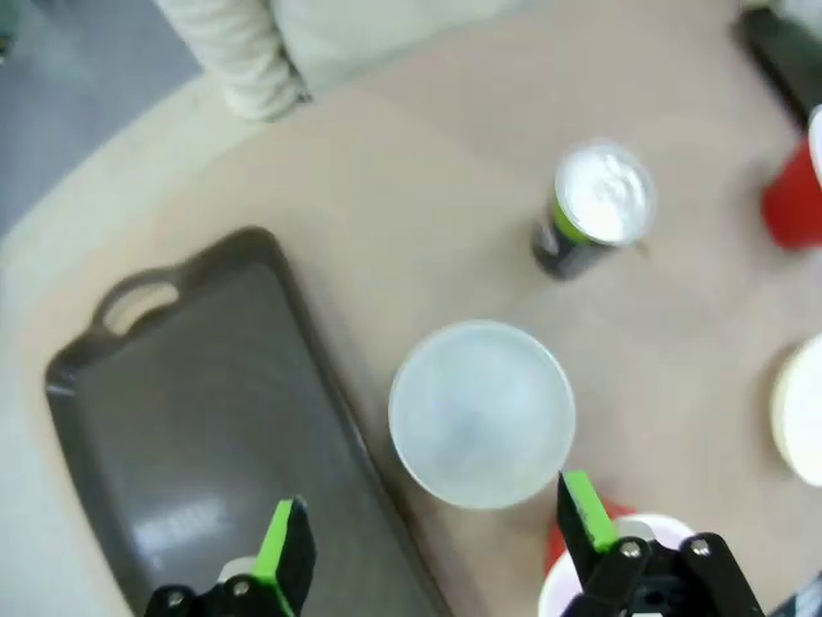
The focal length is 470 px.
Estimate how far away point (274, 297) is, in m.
0.323
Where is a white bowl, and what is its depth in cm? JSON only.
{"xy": [480, 405], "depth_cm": 29.1}
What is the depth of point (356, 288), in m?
0.330
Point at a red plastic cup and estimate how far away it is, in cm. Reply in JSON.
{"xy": [791, 199], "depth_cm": 26.5}
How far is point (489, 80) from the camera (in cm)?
34.7
